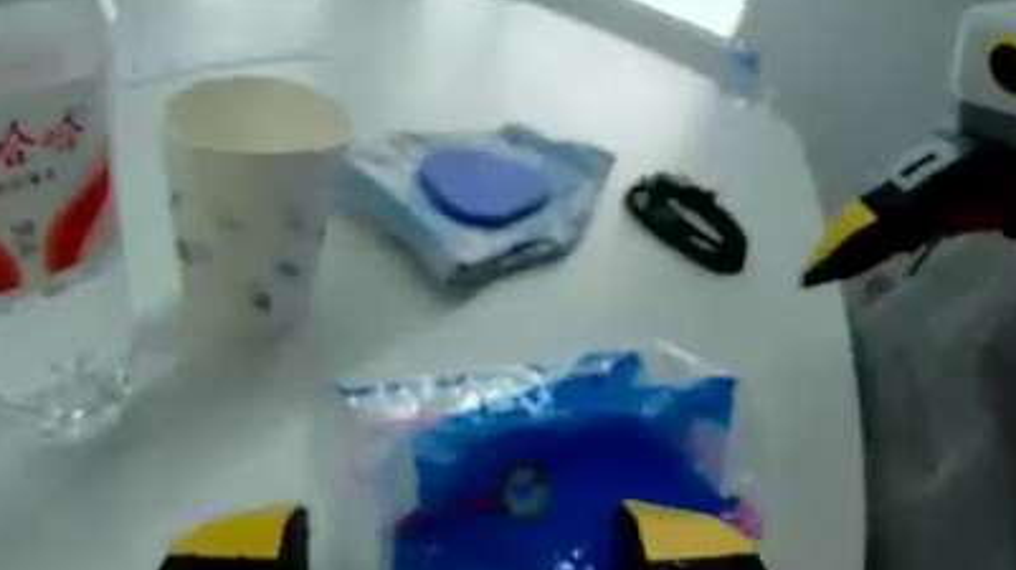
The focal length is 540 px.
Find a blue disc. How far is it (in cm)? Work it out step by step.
Location: (477, 188)
Opposite edges: (419, 168), (539, 208)
Size in pixels = sqrt((539 - 419)^2 + (208 - 168)^2) = 126 px
Physical size: about 7.6 cm
Depth = focal length * physical size / size in pixels = 540 * 7.6 / 126 = 32.6 cm
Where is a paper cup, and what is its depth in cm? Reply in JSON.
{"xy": [224, 125], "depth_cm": 17.8}
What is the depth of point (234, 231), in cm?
15.7
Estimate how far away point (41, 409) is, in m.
0.122
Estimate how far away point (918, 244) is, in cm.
18.3
